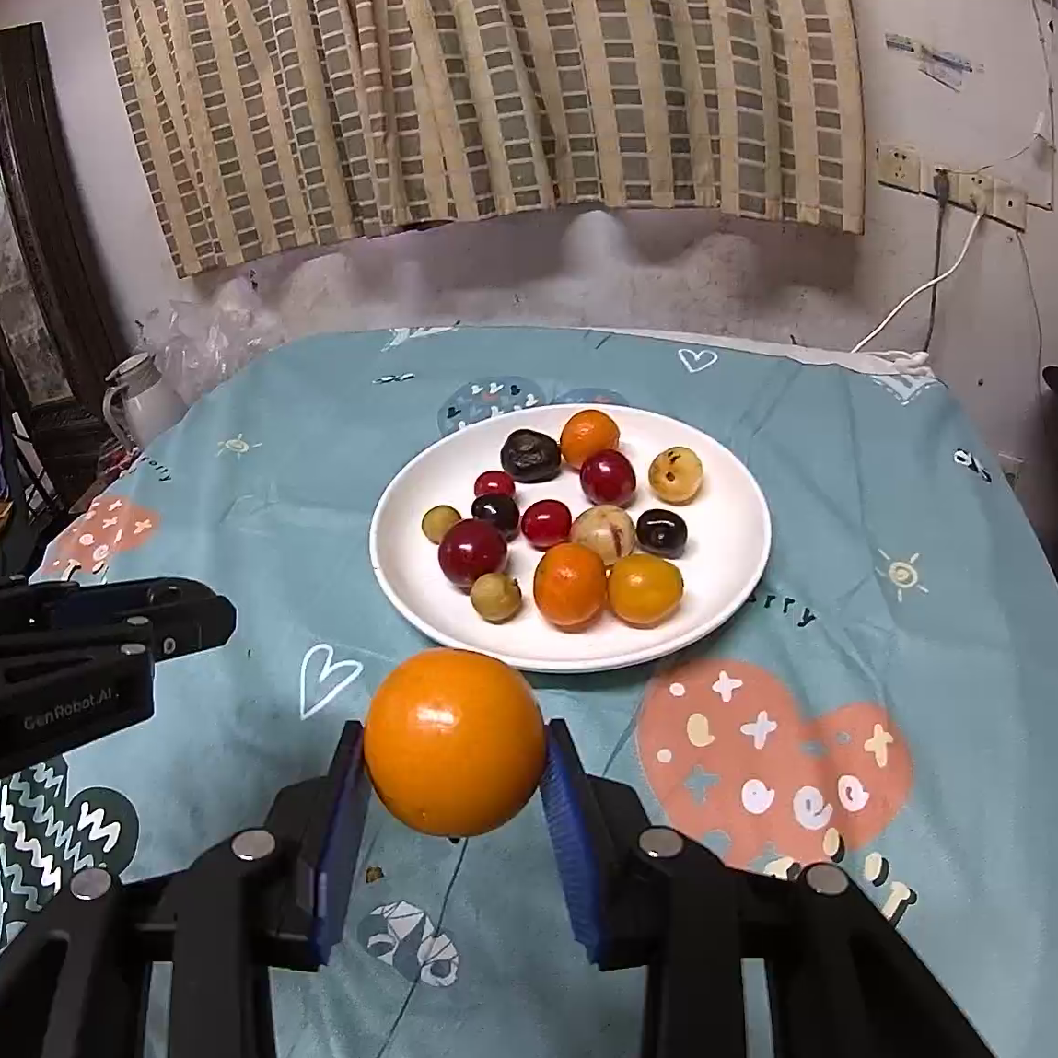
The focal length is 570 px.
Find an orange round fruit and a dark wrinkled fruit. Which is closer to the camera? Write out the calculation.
Orange round fruit: at (454, 726), depth ≈ 9.9 cm
Dark wrinkled fruit: at (530, 456), depth ≈ 40.5 cm
Depths: 9.9 < 40.5
Closer to the camera: orange round fruit
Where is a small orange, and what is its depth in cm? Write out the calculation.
Location: (592, 431)
Opposite edges: (560, 450), (613, 420)
Apparent size = √((613 − 560)² + (450 − 420)²) = 61 px
True size ≈ 4.5 cm
Distance = focal length × true size / apparent size = 570 × 4.5 / 61 = 42.0 cm
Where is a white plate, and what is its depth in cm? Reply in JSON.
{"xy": [730, 535], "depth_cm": 32.7}
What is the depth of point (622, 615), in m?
0.299
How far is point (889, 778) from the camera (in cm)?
20.7
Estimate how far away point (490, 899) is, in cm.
22.6
